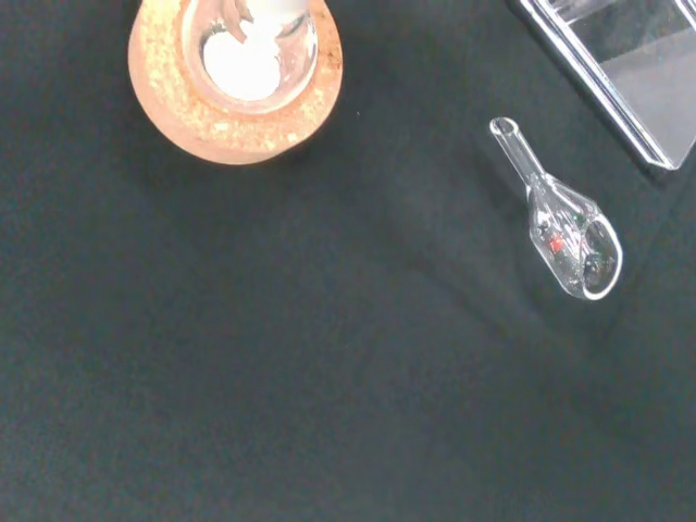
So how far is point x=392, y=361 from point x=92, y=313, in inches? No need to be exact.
5
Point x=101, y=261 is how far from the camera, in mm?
250
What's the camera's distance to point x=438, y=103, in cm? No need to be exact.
32
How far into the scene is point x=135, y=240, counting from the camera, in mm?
255
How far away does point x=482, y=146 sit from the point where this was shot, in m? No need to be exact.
0.33
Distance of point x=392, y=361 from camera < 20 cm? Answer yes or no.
no
